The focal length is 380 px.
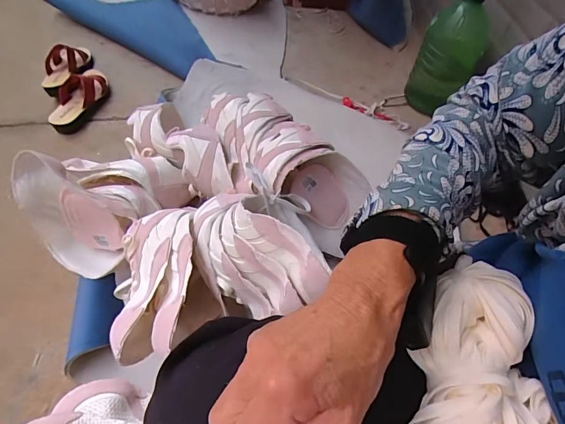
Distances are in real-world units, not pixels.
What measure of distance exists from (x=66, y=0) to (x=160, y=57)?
15.23 inches

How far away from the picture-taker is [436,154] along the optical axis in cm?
27.6

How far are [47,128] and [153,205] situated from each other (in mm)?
606

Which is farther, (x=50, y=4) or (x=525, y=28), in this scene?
(x=50, y=4)

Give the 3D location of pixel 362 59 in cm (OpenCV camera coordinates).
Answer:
(28.2, -53.4, 127.5)

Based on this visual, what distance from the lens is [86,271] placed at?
2.051ft

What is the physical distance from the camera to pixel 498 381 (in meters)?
0.245

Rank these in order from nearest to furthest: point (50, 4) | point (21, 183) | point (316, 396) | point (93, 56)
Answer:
point (316, 396)
point (21, 183)
point (93, 56)
point (50, 4)

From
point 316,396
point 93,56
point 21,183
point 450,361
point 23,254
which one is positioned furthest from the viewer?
point 93,56

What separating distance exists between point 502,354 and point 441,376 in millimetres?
47

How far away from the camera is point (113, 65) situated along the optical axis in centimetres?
124.4

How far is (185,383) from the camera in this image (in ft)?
0.907

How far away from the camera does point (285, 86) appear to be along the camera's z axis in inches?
46.41

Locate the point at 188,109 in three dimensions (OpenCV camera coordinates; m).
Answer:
(-0.262, -0.291, 1.086)

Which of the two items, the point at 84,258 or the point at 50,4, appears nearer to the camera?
the point at 84,258

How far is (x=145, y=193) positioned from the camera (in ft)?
2.054

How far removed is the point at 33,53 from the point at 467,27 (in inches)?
56.81

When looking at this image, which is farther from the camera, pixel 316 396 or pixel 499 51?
pixel 499 51

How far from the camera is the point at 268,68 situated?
1.206 meters

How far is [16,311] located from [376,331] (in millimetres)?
777

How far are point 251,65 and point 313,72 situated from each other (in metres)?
0.202

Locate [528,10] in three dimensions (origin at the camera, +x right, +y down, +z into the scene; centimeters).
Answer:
(61.9, -50.6, 86.9)

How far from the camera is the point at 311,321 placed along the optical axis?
218 mm
